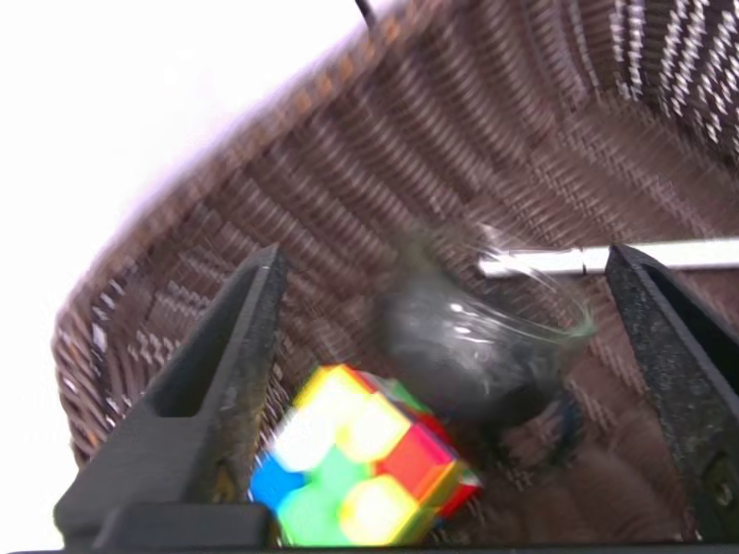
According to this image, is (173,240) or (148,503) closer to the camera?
(148,503)

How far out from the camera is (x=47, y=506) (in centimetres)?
32.4

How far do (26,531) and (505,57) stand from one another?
388 mm

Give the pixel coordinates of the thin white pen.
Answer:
(687, 255)

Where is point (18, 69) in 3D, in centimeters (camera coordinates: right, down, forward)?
(-10.4, -6.2, 15.4)

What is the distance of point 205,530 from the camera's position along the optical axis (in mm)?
64

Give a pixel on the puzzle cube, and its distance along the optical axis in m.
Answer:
[356, 461], 0.169 m

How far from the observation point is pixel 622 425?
7.63 inches

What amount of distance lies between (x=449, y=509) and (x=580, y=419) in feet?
0.222

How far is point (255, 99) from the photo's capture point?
19.2cm

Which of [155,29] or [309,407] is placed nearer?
[155,29]

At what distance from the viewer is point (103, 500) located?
0.067 meters

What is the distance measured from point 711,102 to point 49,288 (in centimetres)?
29.6

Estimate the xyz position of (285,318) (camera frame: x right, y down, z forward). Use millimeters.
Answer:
(-44, 22, 265)

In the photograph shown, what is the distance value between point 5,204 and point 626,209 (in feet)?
0.818

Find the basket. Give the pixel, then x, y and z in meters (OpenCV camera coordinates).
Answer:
[533, 115], at (0.080, -0.078, 0.234)

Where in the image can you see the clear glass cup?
(473, 346)

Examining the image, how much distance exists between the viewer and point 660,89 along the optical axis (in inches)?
8.61

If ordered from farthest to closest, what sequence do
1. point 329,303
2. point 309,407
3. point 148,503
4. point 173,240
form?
1. point 329,303
2. point 173,240
3. point 309,407
4. point 148,503

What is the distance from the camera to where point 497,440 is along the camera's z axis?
0.211 metres

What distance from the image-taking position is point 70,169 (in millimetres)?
185
